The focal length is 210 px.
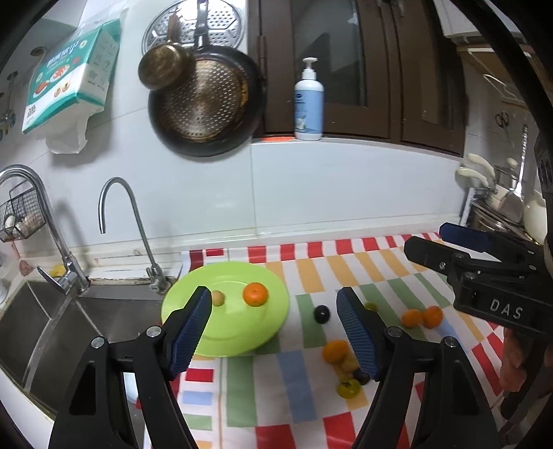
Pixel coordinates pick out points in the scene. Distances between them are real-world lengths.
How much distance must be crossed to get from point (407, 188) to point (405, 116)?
21.0cm

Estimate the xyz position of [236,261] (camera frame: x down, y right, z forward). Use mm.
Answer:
(59, -83, 466)

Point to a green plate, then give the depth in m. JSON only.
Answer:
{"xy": [233, 328], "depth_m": 0.304}

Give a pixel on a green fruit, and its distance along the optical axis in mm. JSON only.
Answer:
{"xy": [348, 388], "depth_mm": 192}

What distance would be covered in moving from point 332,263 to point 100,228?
0.432m

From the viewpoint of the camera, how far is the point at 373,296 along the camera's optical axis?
35.1 centimetres

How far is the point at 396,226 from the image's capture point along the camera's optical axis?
511 millimetres

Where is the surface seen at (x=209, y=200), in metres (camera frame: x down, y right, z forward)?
(-0.073, -0.135, 0.430)

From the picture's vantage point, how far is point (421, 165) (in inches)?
17.61

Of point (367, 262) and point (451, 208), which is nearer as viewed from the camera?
point (367, 262)

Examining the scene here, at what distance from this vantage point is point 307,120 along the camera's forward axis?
0.383 meters

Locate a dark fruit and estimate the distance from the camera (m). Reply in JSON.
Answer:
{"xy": [321, 313], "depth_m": 0.305}

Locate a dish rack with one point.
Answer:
(501, 207)

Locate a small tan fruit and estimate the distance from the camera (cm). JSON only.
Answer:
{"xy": [218, 298], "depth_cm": 33.8}

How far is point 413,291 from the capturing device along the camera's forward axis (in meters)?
0.348

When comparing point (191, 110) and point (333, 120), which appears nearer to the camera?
point (191, 110)

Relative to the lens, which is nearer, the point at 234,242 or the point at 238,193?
the point at 238,193

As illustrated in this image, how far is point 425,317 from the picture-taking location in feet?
0.877

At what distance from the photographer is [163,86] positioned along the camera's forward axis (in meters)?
0.247

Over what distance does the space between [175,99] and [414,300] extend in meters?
0.569

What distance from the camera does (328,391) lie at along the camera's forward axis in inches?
8.24

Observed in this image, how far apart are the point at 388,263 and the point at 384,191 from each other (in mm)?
178

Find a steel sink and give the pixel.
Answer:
(52, 332)
